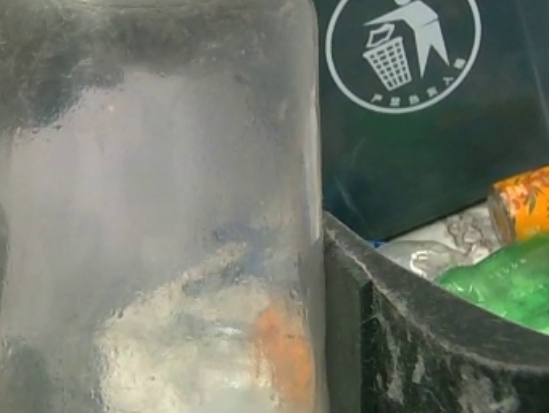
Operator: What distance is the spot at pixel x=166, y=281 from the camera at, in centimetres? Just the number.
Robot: 10.8
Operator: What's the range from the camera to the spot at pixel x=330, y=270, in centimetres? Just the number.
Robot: 12.6
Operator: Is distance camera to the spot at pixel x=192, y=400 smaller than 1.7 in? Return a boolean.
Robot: False
